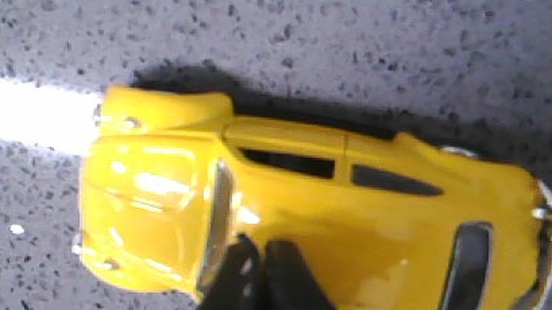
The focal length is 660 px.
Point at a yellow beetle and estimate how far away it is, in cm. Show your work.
Location: (431, 244)
Edges: (83, 164), (550, 284)
Size in pixels = sqrt((550 - 83)^2 + (284 - 164)^2) = 482 px
Actual size ≈ 10.2 cm
Distance from the camera = focal length * actual size / size in pixels = 660 * 10.2 / 482 = 14.0 cm
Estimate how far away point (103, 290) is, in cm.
17.4
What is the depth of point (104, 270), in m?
0.146
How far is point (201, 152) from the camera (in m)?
0.133
